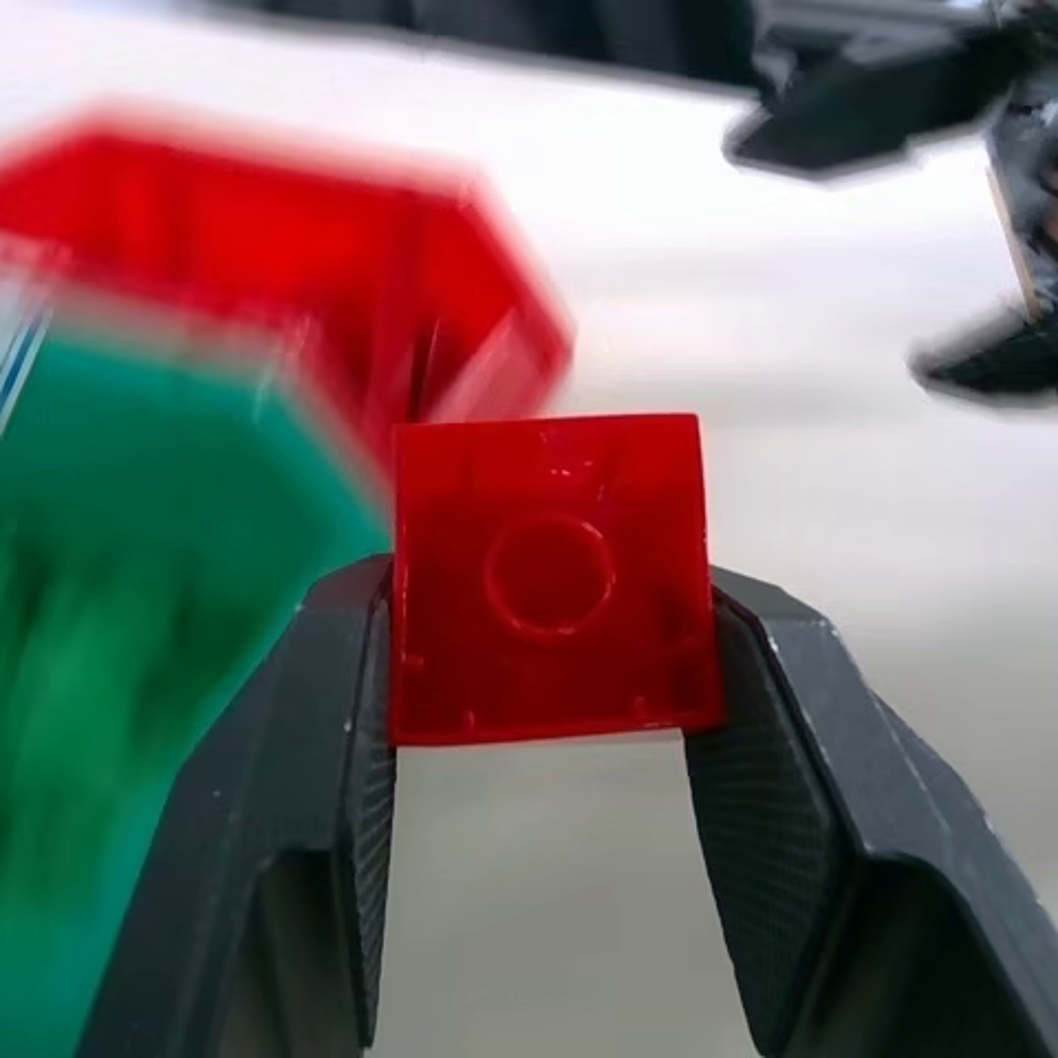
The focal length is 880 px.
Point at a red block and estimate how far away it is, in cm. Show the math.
Pixel: (547, 578)
Edges: (537, 416), (559, 737)
Apparent size = sqrt((559 - 537)^2 + (737 - 416)^2) = 322 px
Actual size ≈ 3.5 cm
Distance = focal length * actual size / apparent size = 880 * 3.5 / 322 = 9.6 cm
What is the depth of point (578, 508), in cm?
9.5
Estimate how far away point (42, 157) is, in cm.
28.1
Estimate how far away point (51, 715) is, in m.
0.189
